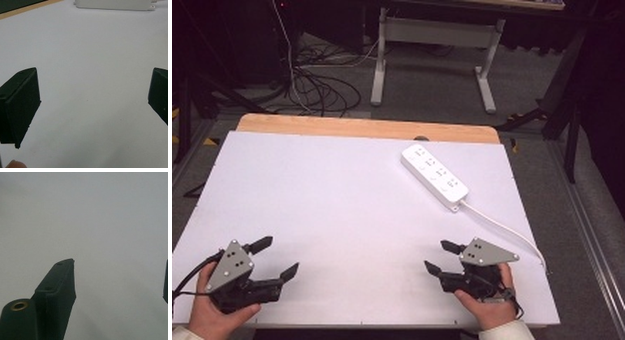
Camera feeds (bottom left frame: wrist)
Query: Report the depth value at point <118, 175>.
a) 218 mm
b) 362 mm
Result: b)
Query: Compute the depth of point <123, 316> in camera coordinates.
a) 316 mm
b) 642 mm
c) 155 mm
d) 76 mm
Result: c)
Query: Would point <83, 299> be farther from the viewpoint than point <21, 264>?
a) No
b) Yes
Result: a)
Query: Is distance camera to point <3, 194> smaller than 200 mm?
a) Yes
b) No
Result: b)
Query: Give an estimate of the distance between point <83, 299> and point <128, 321>.
a) 30 mm
b) 47 mm
Result: b)
Query: Estimate depth: point <128, 321>.
a) 151 mm
b) 230 mm
Result: a)
Query: Range to point <88, 198>?
a) 303 mm
b) 142 mm
Result: a)
